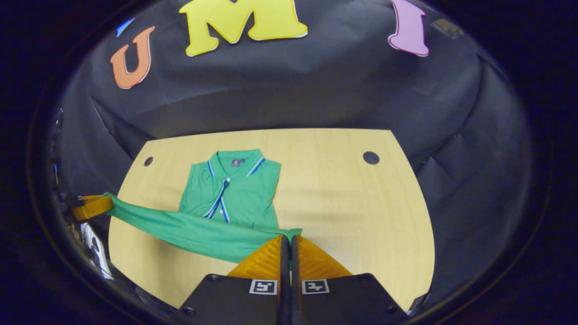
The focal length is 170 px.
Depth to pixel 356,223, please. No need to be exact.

325 millimetres

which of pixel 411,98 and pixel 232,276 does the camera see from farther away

pixel 411,98

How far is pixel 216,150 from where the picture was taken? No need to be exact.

515 millimetres

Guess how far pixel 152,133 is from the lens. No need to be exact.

544 millimetres

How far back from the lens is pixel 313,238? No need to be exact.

311 millimetres

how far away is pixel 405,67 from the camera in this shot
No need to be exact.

307 millimetres

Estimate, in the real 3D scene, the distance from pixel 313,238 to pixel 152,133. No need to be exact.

811 millimetres

